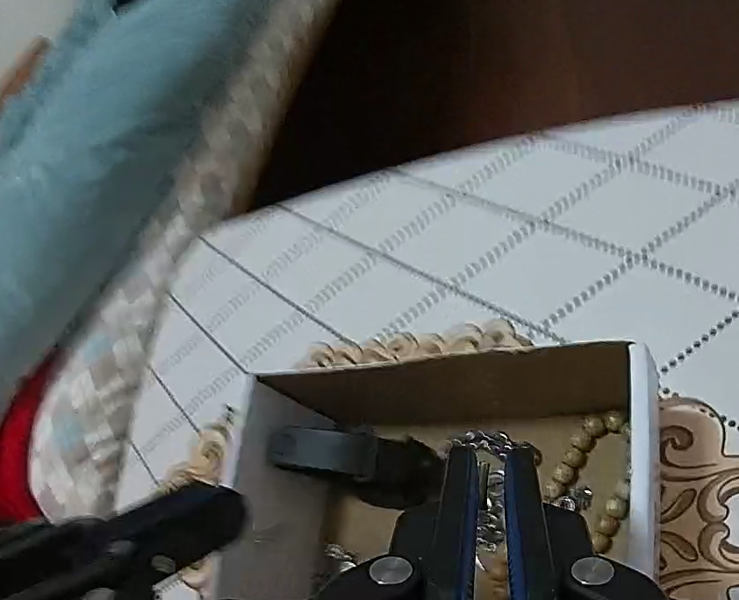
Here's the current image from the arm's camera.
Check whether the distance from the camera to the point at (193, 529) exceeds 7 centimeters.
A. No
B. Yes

B

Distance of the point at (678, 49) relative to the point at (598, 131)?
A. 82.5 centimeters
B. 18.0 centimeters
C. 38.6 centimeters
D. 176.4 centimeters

A

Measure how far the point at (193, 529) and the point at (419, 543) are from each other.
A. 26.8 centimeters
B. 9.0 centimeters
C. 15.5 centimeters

B

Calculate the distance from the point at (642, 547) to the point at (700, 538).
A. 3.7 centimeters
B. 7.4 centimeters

B

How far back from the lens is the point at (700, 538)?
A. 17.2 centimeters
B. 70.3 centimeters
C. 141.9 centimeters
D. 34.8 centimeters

A

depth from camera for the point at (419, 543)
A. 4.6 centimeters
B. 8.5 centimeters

B

